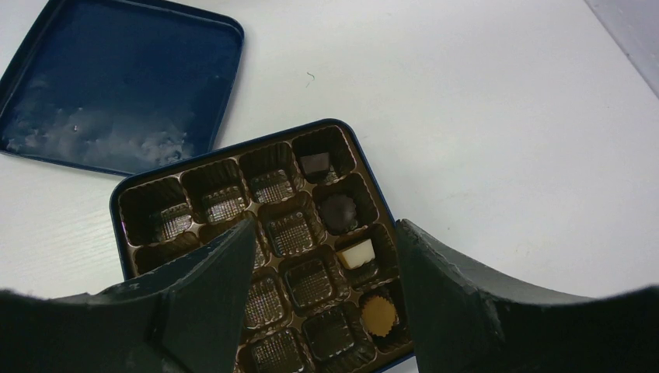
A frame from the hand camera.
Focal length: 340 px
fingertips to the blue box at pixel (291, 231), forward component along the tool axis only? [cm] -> 6.2 centimetres.
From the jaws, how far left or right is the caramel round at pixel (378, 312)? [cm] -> Right by 4.0 centimetres.
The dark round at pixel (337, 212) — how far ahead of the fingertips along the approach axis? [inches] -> 3.1 inches.
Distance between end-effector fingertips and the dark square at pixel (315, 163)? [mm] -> 139 millimetres.
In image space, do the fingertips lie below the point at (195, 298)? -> No.
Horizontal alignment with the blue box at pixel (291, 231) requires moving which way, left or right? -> Left.
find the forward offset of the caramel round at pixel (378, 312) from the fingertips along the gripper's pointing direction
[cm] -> 0.5 centimetres.
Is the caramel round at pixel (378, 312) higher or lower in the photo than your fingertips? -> Lower.
